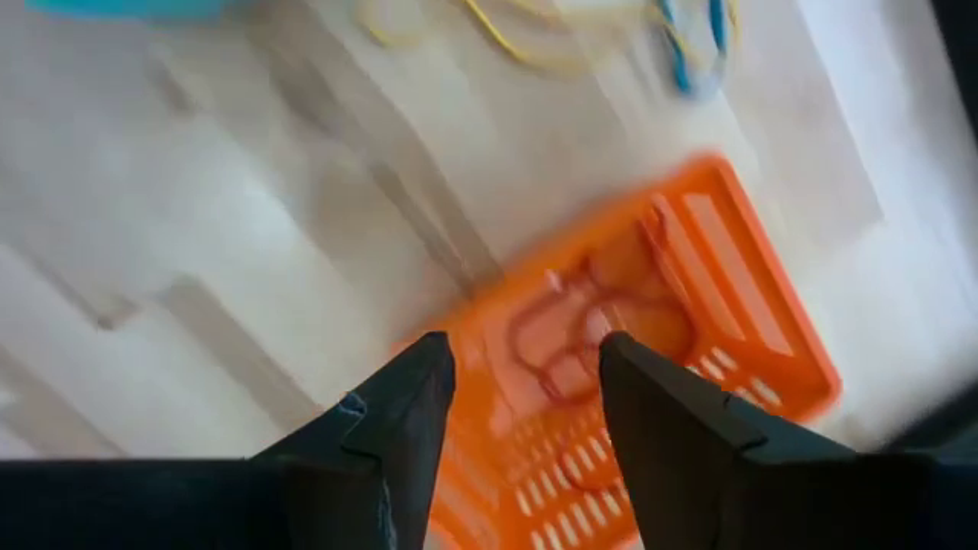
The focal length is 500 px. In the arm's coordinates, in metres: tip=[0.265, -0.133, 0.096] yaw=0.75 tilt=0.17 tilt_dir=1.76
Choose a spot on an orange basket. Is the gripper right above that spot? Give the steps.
Orange basket: pixel (663, 272)
Going straight down, the gripper lands at: (488, 264)
Offset right in the picture ≈ 0.078 m
Offset up in the picture ≈ -0.006 m
Picture right, in the arm's axes = (cos(yaw), sin(yaw)) = (cos(0.75), sin(0.75)) = (0.732, 0.682)
Picture up, in the arm's axes = (-sin(yaw), cos(yaw)) = (-0.682, 0.732)
Move = offset right × picture right + offset up × picture up = 0.078 × (0.732, 0.682) + (-0.006) × (-0.682, 0.732) = (0.061, 0.049) m
New position = tip + move = (0.265, -0.133) + (0.061, 0.049) = (0.326, -0.084) m
Distance to move = √(0.061² + 0.049²) = 0.078 m
Lined up (within 0.02 m)? 0.078 ≥ 0.02, so no
